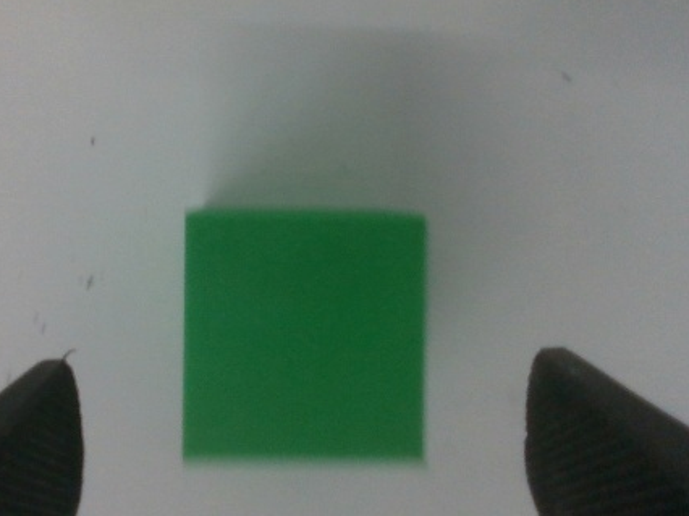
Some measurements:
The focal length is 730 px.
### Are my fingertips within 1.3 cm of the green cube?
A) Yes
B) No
B)

